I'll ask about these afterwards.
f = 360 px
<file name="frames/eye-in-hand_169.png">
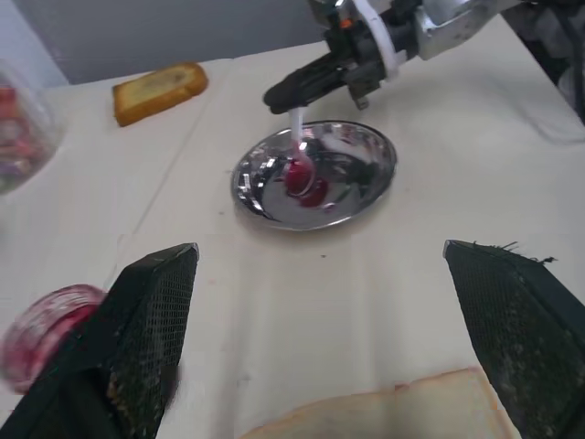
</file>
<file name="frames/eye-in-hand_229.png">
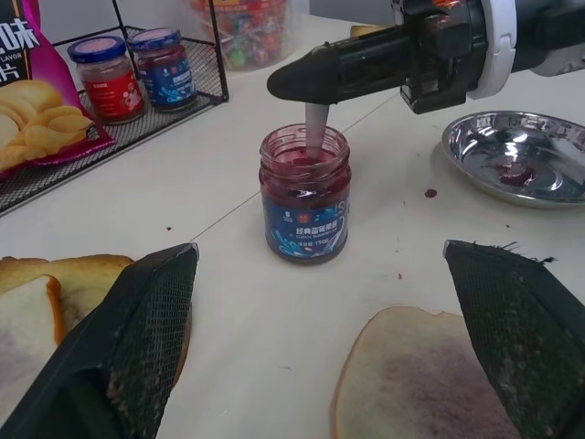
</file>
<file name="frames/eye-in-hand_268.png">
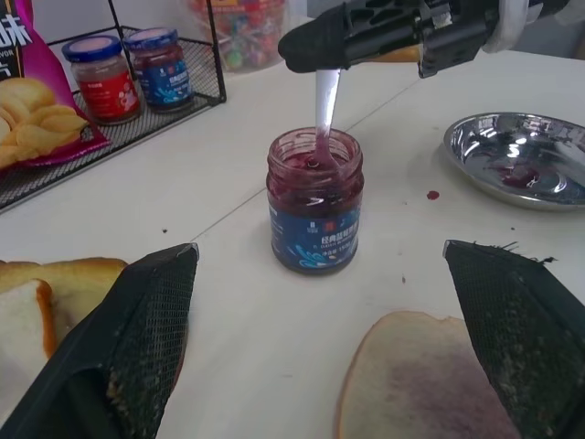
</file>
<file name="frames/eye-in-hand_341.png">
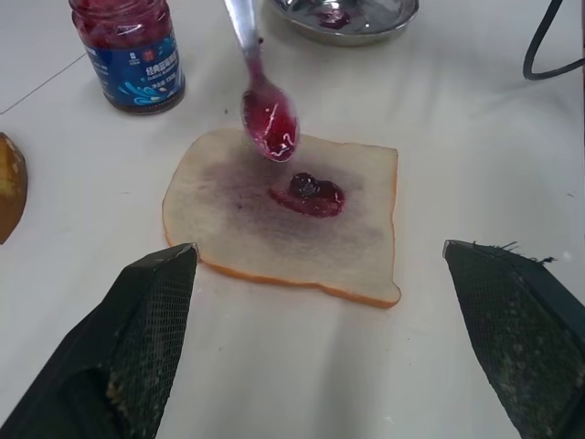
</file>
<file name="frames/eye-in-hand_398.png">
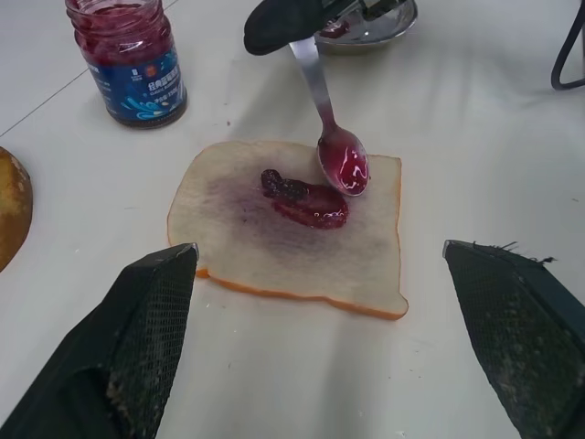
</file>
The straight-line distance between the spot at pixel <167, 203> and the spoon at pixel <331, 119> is 4 inches.
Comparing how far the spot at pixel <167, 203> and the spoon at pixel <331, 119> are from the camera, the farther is the spot at pixel <167, 203>.
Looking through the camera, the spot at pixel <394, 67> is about 12 inches away.
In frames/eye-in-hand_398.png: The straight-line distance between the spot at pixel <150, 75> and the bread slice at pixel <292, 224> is 5 inches.
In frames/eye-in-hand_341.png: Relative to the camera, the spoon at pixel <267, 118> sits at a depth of 7 inches.
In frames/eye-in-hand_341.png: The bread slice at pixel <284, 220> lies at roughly 8 inches from the camera.
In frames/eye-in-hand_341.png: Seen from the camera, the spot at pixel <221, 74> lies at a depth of 11 inches.
